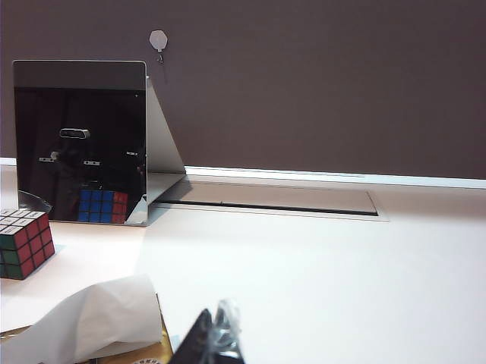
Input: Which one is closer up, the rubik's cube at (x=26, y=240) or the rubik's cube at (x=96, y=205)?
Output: rubik's cube at (x=26, y=240)
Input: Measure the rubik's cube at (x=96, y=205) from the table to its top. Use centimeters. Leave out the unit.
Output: 3.9
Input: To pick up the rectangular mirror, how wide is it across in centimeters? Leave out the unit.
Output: 19.1
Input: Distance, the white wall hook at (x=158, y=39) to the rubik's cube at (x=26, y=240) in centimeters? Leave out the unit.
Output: 38.5
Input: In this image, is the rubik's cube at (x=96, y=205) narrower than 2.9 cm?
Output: No
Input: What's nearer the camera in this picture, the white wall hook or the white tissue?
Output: white tissue
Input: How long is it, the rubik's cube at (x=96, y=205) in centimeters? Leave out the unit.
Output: 7.2
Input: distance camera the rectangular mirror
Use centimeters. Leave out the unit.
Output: 49.8
